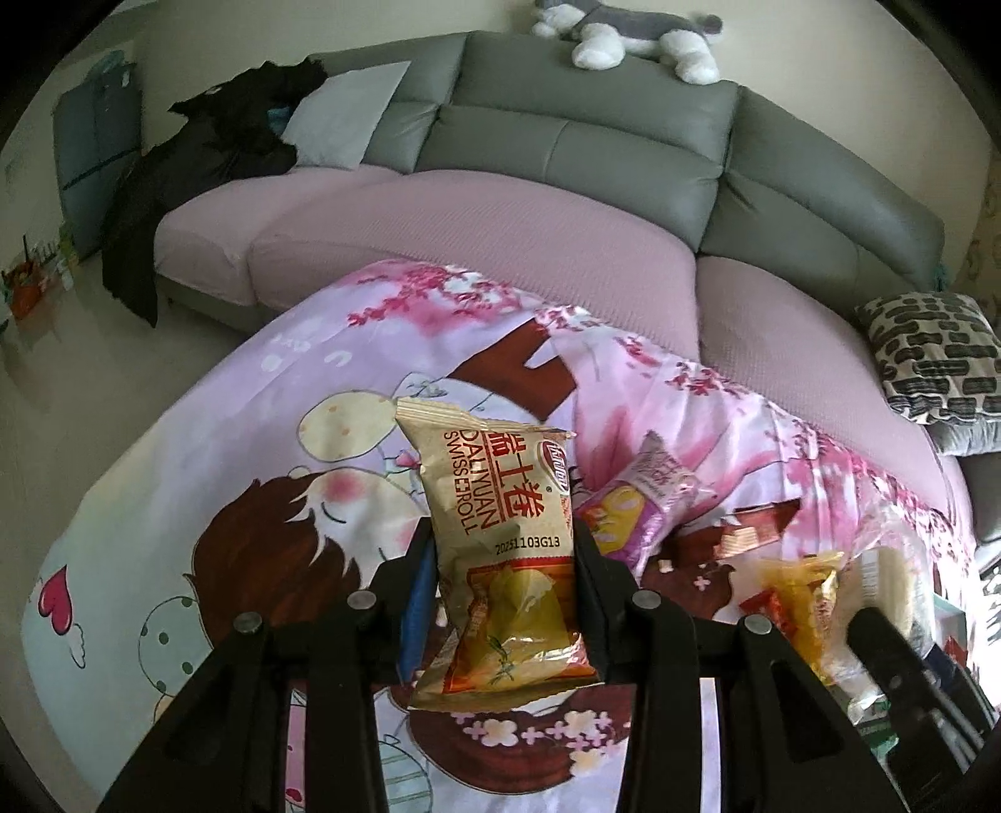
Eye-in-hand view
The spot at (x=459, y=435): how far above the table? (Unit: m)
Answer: roughly 0.104 m
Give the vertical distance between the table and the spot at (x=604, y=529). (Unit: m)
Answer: roughly 0.022 m
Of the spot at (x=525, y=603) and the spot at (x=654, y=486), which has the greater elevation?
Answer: the spot at (x=525, y=603)
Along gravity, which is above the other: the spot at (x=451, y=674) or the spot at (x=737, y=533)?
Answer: the spot at (x=451, y=674)
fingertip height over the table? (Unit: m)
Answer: roughly 0.073 m
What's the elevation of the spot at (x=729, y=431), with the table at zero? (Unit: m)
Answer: roughly 0.000 m
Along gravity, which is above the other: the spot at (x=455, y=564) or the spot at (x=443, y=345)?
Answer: the spot at (x=455, y=564)
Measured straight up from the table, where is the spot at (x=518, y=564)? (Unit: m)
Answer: roughly 0.103 m
